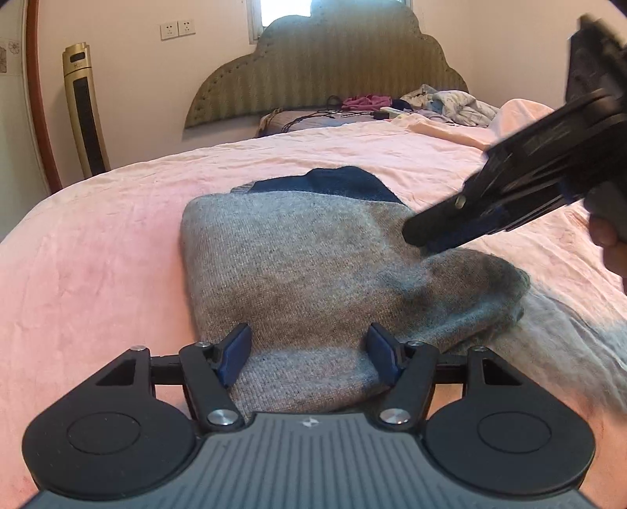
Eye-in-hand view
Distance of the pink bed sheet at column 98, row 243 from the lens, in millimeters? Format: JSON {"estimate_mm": 278}
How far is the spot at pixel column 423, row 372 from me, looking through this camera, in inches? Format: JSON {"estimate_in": 3.1}
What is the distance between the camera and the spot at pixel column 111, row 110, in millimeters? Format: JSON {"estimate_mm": 994}
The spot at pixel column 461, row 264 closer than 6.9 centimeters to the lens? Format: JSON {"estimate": false}
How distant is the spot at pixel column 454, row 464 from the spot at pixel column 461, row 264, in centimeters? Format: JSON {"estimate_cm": 15.3}
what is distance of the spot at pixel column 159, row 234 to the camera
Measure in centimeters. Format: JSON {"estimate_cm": 28.3}
